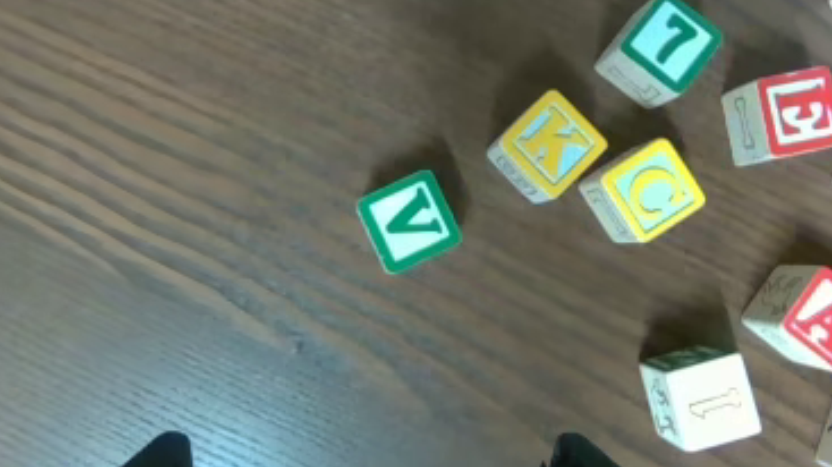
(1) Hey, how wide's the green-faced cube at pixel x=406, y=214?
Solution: 30 millimeters.
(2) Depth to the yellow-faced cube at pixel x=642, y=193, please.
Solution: 270 millimeters.
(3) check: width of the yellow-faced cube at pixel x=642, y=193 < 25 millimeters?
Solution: Nope.
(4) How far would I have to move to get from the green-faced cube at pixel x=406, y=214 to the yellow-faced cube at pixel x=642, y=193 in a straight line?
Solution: 87 millimeters.
